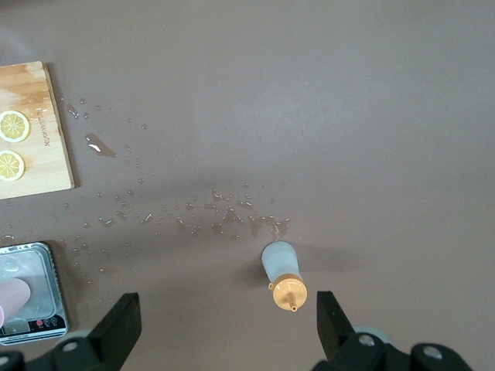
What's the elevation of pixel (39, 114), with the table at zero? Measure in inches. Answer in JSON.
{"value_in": 0.7}

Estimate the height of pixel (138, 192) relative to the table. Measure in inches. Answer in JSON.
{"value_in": 0.0}

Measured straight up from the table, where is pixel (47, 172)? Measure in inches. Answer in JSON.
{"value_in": 0.7}

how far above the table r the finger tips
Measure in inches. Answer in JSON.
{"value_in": 17.3}

